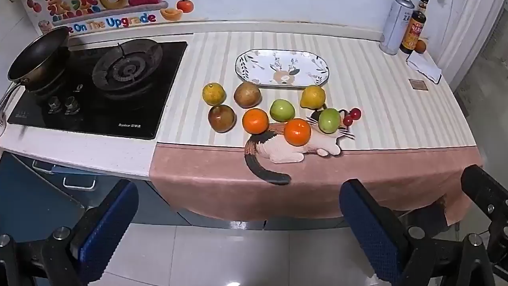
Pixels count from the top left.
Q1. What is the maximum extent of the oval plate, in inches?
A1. About 11.0 in

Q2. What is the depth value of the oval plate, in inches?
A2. About 28.3 in

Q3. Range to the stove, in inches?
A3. About 25.8 in

